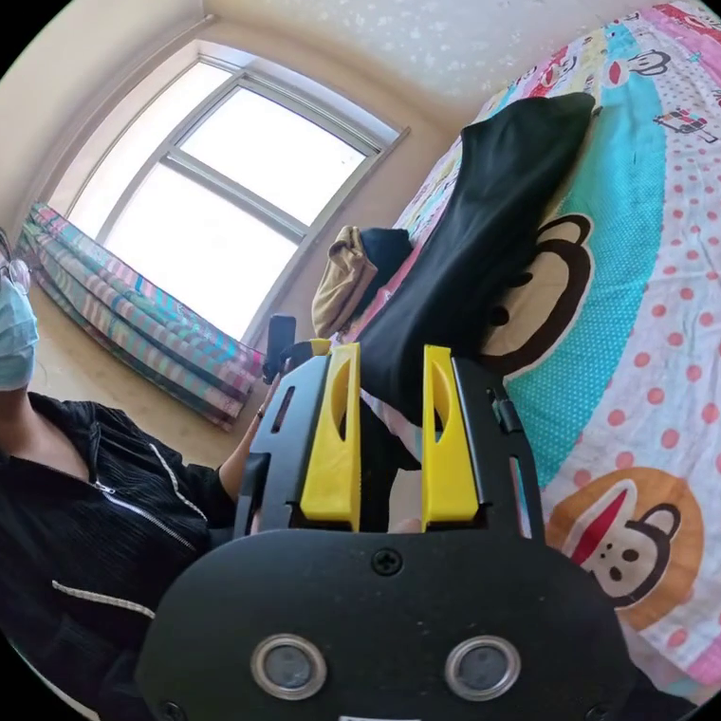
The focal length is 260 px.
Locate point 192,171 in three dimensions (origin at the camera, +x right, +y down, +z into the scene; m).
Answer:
(-1.197, -1.283, 1.351)

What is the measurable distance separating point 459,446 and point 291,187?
6.494 feet

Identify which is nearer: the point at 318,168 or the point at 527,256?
the point at 527,256

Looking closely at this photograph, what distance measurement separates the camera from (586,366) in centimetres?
11.7

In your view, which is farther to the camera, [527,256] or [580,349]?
[527,256]

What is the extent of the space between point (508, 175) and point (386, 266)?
0.43m

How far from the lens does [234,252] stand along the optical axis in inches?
60.63

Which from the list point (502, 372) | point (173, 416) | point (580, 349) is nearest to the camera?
point (580, 349)

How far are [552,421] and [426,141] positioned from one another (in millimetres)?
2092

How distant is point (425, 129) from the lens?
1.43 metres

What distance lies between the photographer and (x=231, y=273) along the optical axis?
1555mm

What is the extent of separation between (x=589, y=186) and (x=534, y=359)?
0.21 meters

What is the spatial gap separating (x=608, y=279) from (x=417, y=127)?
2.07 m

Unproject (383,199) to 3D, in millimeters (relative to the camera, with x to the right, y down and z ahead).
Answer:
(131, -1023, 1505)

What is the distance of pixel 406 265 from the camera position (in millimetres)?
638

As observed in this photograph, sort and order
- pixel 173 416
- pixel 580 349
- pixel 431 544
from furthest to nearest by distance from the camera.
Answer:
pixel 173 416 > pixel 580 349 > pixel 431 544

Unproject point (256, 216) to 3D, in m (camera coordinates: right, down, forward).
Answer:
(-0.698, -0.931, 1.529)

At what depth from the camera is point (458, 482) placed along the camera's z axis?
0.209 feet

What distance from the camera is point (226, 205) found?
1.47 m

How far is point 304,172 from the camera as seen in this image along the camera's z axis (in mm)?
1559

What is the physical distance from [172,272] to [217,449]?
1141 millimetres

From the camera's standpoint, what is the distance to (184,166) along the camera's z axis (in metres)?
1.33

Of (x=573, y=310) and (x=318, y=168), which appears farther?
(x=318, y=168)
